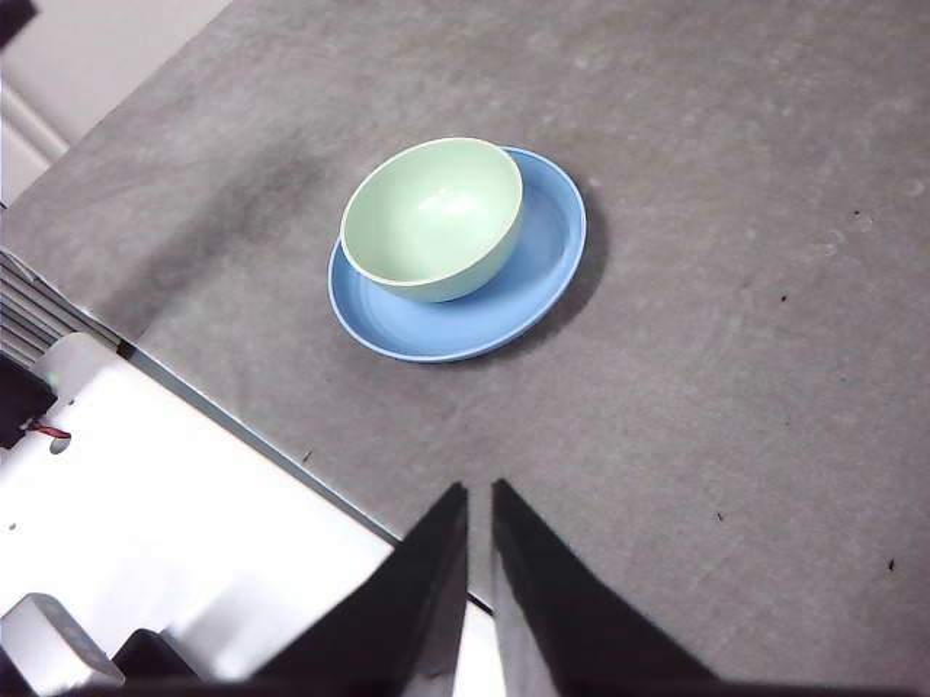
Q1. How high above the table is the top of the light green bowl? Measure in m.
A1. ~0.062 m

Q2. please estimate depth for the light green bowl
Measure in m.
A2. ~0.513 m

